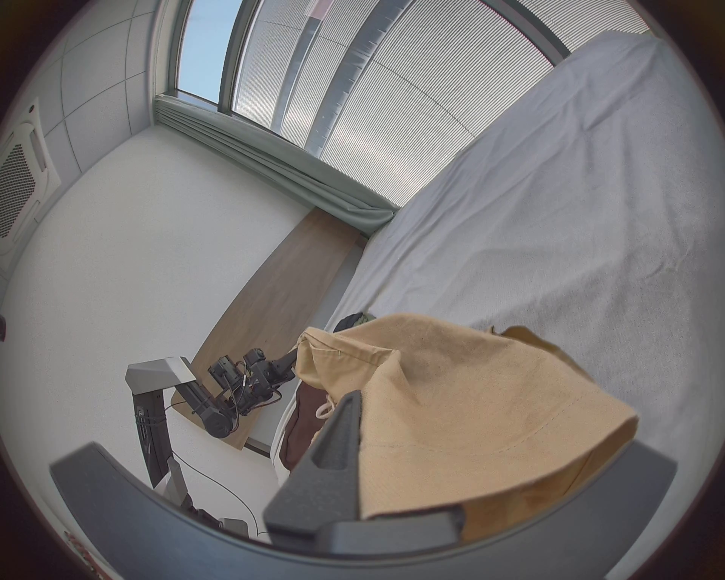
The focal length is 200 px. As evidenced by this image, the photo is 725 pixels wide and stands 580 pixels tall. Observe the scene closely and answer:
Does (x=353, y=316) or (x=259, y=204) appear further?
(x=259, y=204)

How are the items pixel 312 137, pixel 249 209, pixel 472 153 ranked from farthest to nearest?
1. pixel 249 209
2. pixel 312 137
3. pixel 472 153

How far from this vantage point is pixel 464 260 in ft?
1.111

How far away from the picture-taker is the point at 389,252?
79.0 cm

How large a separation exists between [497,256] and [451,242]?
16.1 centimetres

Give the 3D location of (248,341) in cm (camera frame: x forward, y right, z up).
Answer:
(84.3, -54.7, -24.9)

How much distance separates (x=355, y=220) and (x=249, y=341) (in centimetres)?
95.8

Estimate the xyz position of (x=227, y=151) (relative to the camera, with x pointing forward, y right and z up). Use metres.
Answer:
(1.092, -1.012, 1.036)

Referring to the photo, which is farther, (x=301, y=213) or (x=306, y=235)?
(x=301, y=213)

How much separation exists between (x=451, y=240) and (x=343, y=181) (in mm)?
969

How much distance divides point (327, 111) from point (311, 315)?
46.80 inches

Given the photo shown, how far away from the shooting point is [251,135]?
985mm

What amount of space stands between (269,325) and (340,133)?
115.9 cm

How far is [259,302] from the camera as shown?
943 mm

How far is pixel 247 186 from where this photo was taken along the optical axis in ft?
3.995

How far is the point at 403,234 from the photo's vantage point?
2.502 ft

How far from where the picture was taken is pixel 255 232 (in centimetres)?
112.0

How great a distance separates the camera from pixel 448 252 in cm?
40.7

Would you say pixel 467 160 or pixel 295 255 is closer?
pixel 467 160

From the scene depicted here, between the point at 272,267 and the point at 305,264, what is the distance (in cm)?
19.6

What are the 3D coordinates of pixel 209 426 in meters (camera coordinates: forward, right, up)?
(0.277, -0.305, -0.272)

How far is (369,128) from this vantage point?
911mm

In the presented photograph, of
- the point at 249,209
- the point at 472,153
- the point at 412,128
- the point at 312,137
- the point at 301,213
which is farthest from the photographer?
the point at 301,213
